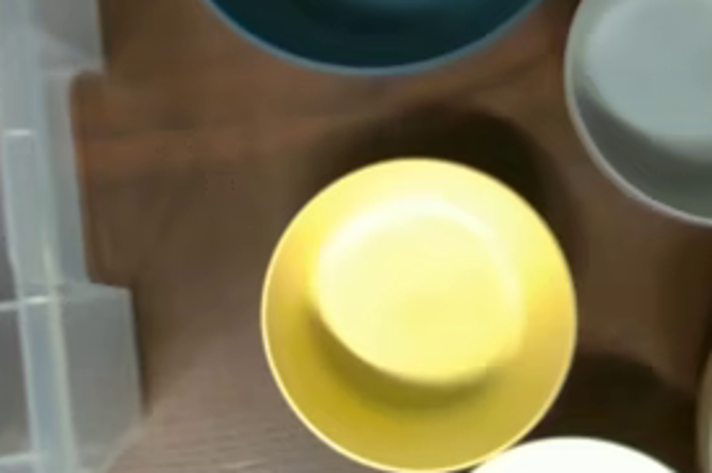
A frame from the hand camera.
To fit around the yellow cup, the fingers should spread 12.2 centimetres.
